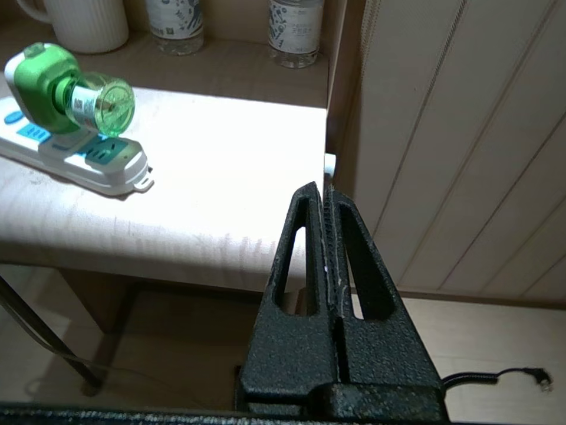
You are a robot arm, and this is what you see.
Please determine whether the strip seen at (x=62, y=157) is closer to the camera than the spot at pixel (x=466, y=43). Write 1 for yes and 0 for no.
1
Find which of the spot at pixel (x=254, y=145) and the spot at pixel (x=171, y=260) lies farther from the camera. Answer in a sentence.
It would be the spot at pixel (x=254, y=145).
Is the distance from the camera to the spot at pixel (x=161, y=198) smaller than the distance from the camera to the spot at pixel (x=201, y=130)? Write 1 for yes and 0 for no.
1
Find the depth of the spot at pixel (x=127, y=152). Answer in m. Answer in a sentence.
I'd estimate 0.298 metres.
